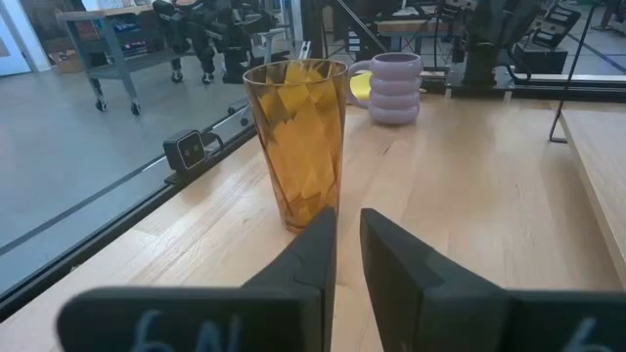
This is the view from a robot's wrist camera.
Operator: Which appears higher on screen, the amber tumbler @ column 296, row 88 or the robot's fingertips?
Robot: In the picture, the amber tumbler @ column 296, row 88 appears higher than the robot's fingertips.
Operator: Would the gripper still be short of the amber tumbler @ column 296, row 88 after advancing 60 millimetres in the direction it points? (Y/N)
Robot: Y
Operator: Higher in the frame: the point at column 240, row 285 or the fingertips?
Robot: The fingertips are higher in the frame.
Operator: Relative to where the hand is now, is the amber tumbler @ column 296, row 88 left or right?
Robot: Going by the photo, left.
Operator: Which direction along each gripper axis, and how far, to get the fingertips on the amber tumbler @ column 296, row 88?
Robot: Go 22 millimetres to the left, 32 millimetres up and 152 millimetres forward.
